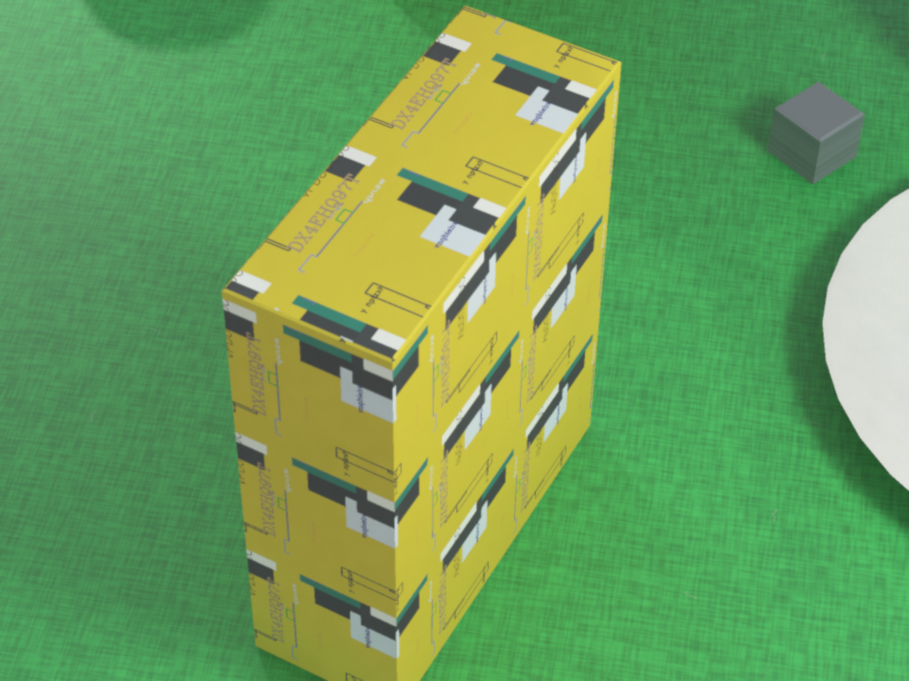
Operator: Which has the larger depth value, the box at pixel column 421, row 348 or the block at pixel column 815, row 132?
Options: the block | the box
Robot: the block
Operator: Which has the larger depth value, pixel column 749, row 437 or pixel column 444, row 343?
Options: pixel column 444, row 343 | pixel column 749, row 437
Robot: pixel column 749, row 437
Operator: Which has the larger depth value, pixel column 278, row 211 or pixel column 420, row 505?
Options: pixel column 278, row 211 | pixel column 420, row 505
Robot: pixel column 278, row 211
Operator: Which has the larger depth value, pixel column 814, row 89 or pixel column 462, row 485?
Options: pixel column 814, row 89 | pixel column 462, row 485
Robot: pixel column 814, row 89
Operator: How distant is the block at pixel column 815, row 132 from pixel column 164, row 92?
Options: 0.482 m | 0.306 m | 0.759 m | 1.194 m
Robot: 0.306 m
